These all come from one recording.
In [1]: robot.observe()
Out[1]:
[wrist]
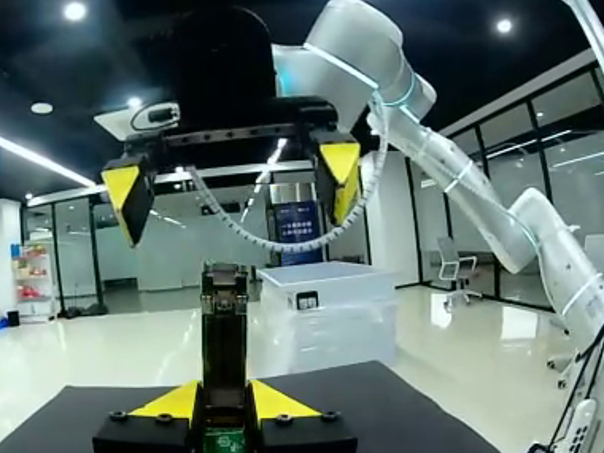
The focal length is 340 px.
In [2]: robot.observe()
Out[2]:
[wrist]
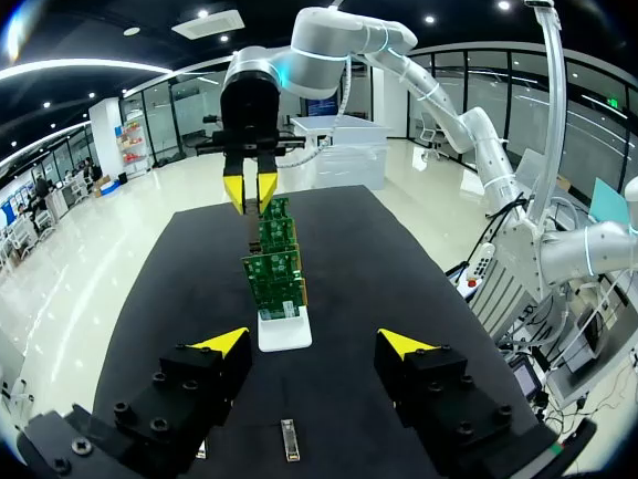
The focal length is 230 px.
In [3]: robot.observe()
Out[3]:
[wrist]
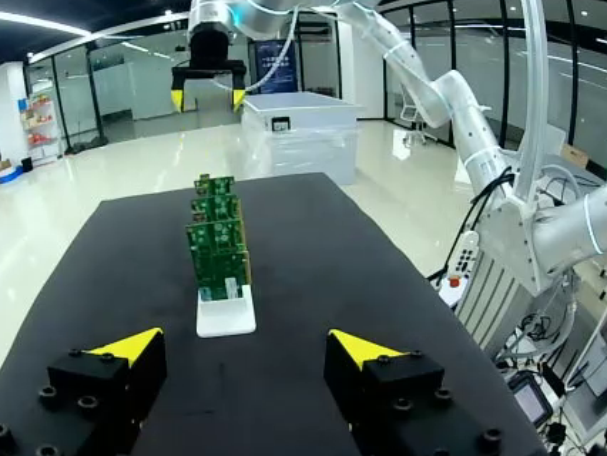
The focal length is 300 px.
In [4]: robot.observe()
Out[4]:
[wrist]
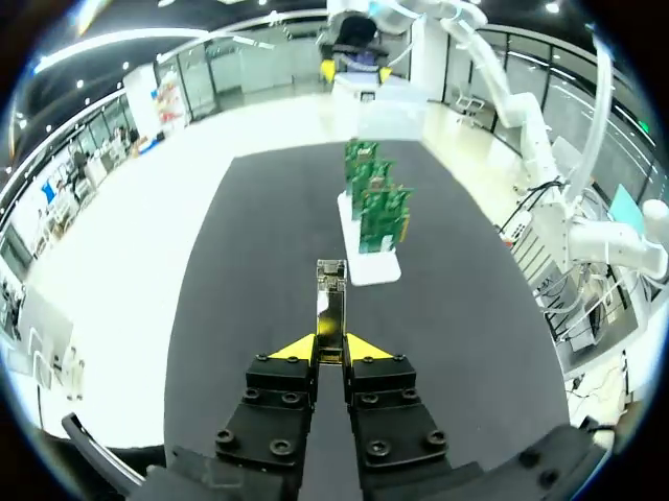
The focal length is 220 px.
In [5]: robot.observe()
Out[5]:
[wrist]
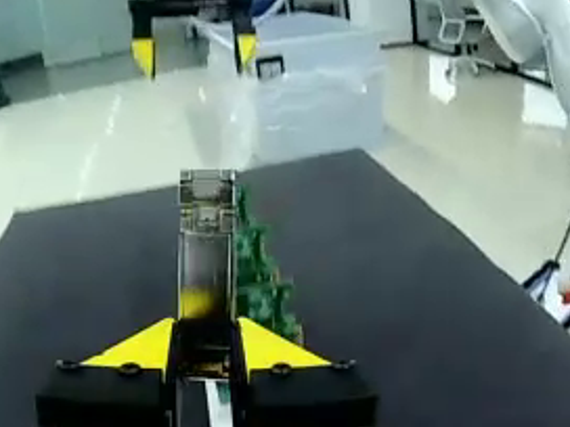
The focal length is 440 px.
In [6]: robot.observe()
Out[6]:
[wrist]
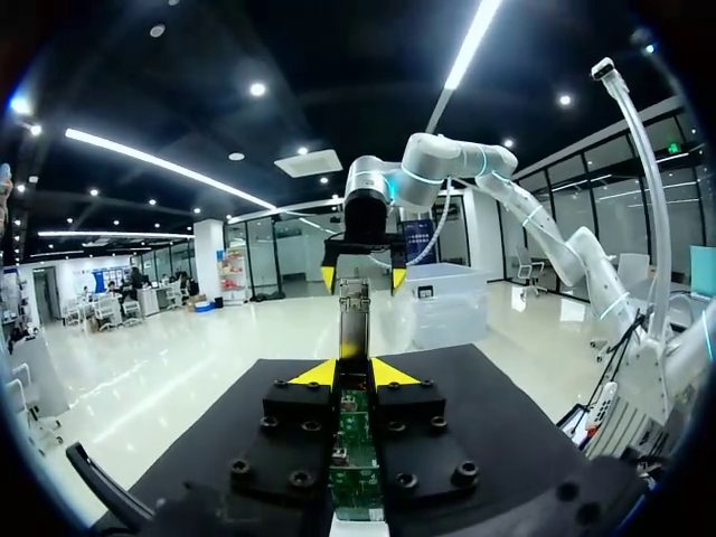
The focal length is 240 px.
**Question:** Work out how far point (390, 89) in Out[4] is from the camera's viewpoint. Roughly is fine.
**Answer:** 1.8 m

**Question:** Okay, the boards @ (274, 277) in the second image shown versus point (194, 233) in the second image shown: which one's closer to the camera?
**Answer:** the boards @ (274, 277) in the second image shown

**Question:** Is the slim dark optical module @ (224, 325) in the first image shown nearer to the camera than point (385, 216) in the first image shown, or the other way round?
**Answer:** the slim dark optical module @ (224, 325) in the first image shown

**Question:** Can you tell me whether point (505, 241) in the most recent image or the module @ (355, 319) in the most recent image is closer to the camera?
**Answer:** the module @ (355, 319) in the most recent image

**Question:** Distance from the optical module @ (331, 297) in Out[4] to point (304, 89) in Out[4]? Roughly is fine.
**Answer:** 6.0 m

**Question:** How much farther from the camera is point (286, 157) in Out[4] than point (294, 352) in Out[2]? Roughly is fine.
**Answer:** 0.3 m

